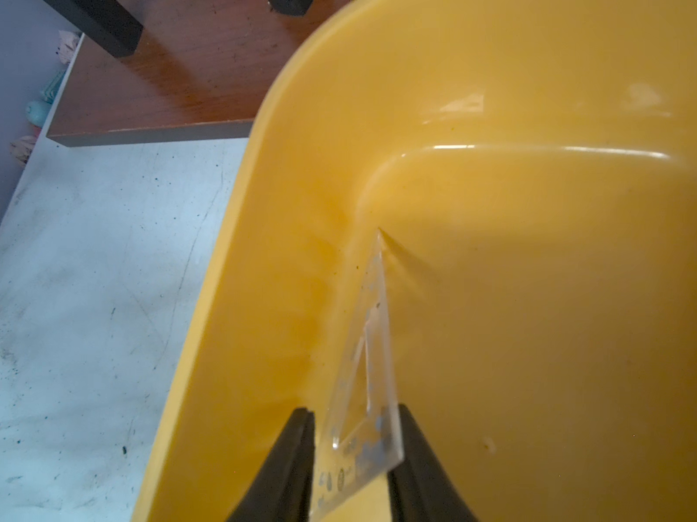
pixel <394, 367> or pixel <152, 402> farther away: Pixel <152, 402>.
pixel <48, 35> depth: 343 mm.
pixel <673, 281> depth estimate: 94 mm.
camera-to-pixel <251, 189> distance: 89 mm.
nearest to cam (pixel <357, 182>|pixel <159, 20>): Pixel <357, 182>.
